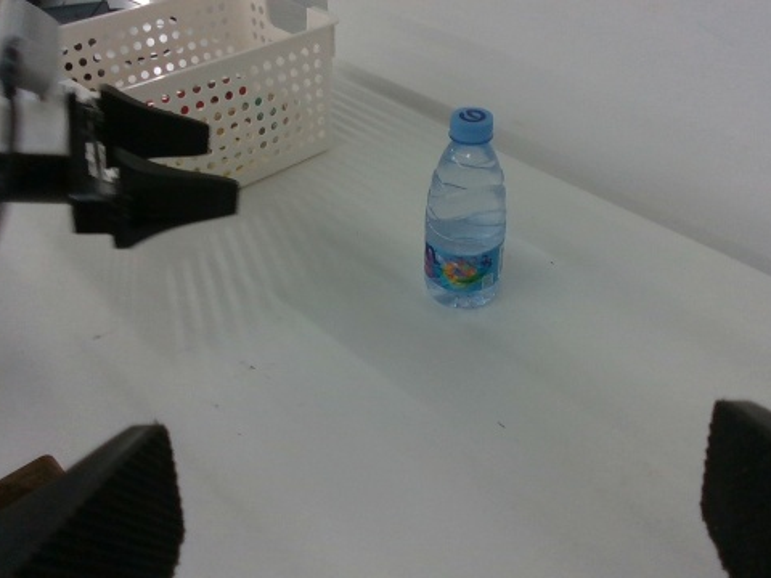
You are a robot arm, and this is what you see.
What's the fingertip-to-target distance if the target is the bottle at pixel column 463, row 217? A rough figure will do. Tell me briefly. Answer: It measures 44 centimetres.
